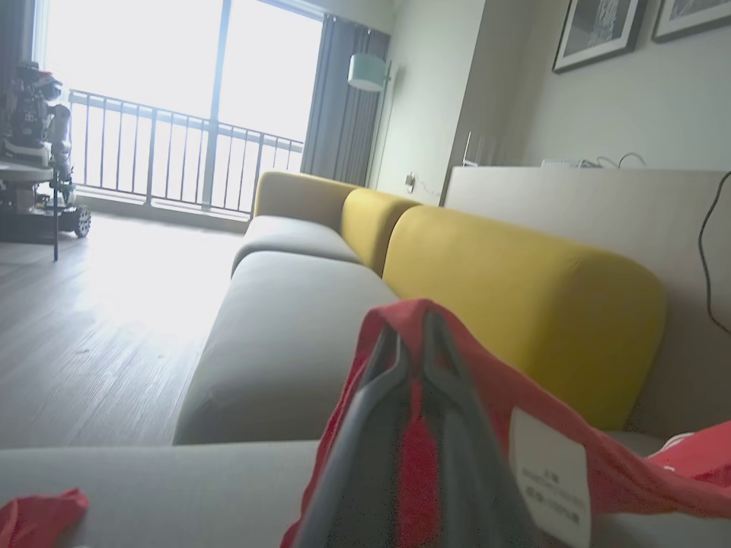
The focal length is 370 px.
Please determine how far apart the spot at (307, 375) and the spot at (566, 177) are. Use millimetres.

Roughly 945 millimetres in a straight line.

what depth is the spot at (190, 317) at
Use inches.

About 67.0 inches.

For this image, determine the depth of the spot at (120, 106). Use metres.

Around 3.158 metres.

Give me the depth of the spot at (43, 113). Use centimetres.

The spot at (43, 113) sits about 218.8 centimetres away.

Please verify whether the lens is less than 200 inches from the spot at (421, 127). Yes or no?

Yes

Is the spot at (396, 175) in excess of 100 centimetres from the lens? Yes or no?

Yes

